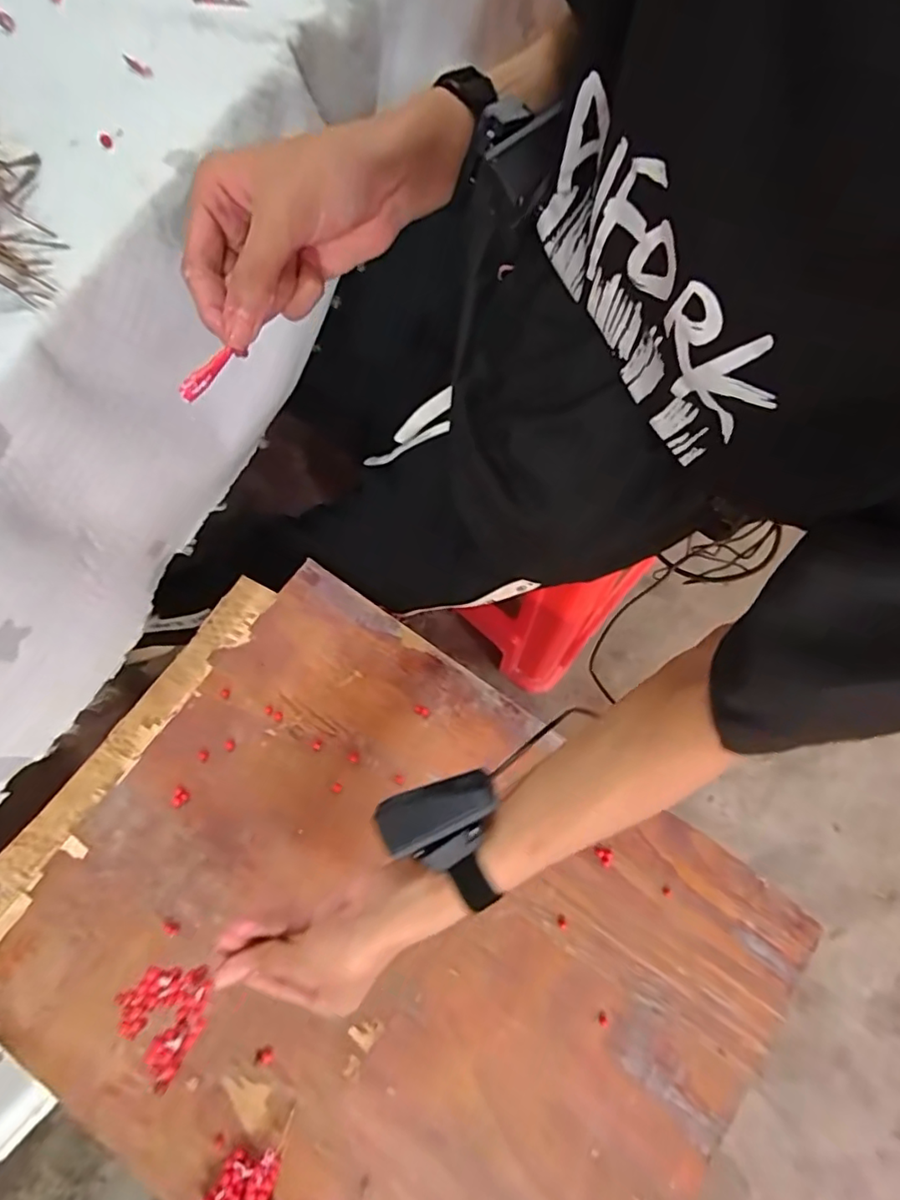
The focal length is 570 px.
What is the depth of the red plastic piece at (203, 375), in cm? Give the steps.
Edge pixels: (231, 349), (181, 399)
True span ≈ 3.3 cm
Span in the image = √((231 − 181)² + (399 − 349)²) = 71 px
Depth = focal length × true span / span in the image = 570 × 3.3 / 71 = 26.5 cm
